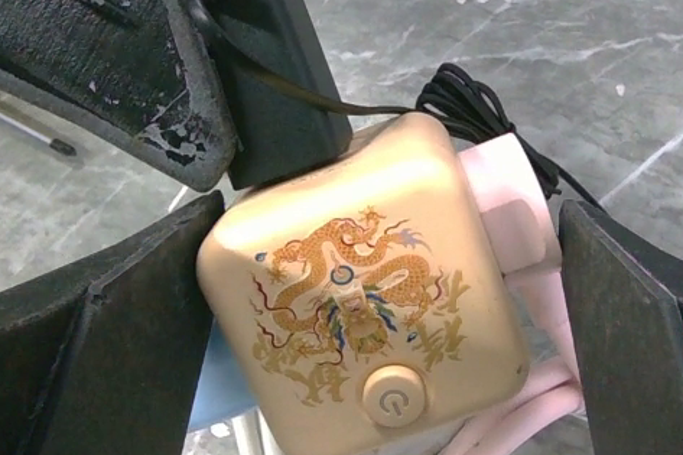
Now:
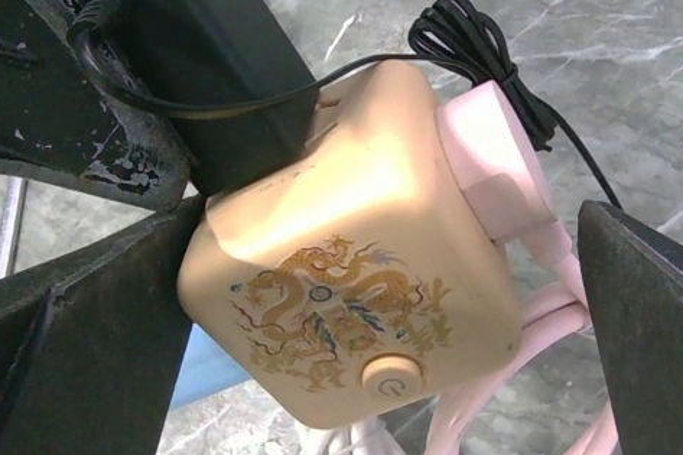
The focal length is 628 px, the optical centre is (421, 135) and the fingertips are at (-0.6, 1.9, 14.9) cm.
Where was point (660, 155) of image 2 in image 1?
[593, 141]
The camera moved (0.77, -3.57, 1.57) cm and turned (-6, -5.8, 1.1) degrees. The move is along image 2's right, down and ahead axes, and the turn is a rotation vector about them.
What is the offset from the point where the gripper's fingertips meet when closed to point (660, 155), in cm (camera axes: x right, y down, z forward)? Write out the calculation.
In image 1: (593, 141)
Lens distortion: small
With the camera's turn undone = (593, 141) rotated by (6, 5.8, -1.1) degrees = (664, 70)
Shift in y = 70 - 155 = -85 px
Pixels from centre = 70 - 135 = -65 px
Depth = (focal length * move down - pixels from centre * move ahead) / shift = (628 * (-3.57) - (-65) * 1.57) / (-85) = (-2241.96 - (-102.05)) / (-85) = -2139.91 / (-85) = 25.2 cm
Right of the camera = (x - centre x) * depth / focal length = (660 - 421) * 25.2 / 628 = 9.6 cm
Down from the camera = (y - centre y) * depth / focal length = (155 - 135) * 25.2 / 628 = 0.8 cm
From the fingertips = (right, down, depth) - fingertips = (9.6, 0.8, 25.2) - (-0.6, 1.9, 14.9) = (10.2, -1.1, 10.3) cm
Would the fingertips close on that exact spot? no
